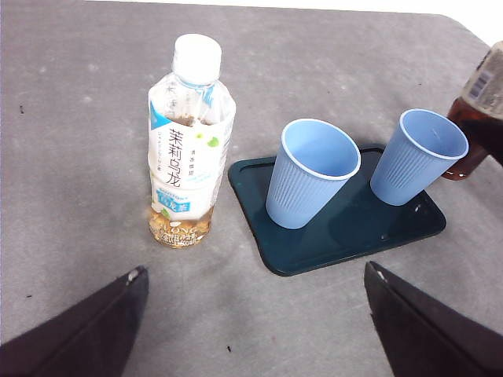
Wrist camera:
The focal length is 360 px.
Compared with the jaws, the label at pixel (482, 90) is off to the right.
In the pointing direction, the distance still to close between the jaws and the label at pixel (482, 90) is three hundred thirty-nine millimetres.
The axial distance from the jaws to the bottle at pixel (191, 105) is one hundred forty millimetres.
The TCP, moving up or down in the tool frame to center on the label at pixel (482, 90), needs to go thirty-one millimetres up.
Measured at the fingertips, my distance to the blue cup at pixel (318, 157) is two hundred ninety-one millimetres.
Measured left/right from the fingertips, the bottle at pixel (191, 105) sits forty-five millimetres left.
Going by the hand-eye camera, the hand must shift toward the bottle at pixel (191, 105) up.
